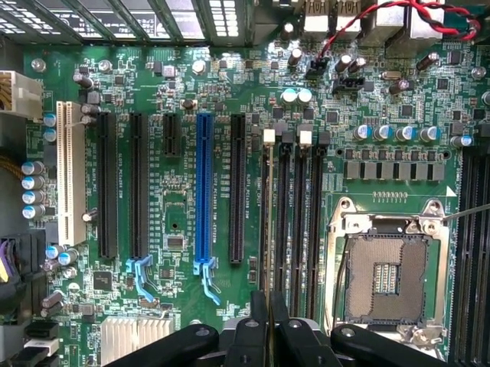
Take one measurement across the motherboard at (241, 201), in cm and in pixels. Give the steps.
Physical size ≈ 27.3 cm
Endpoints: (26, 205), (460, 197)
Apparent size = √((460 - 26)² + (205 - 197)²) = 434 px
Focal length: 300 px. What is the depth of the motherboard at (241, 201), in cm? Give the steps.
Depth = focal length × physical size / apparent size = 300 × 27.3 / 434 = 18.9 cm
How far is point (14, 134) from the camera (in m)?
0.186
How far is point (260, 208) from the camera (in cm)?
19.1
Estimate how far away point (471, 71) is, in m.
0.184
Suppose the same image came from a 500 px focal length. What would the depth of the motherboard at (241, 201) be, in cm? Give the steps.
Depth = focal length × physical size / apparent size = 500 × 27.3 / 434 = 31.5 cm
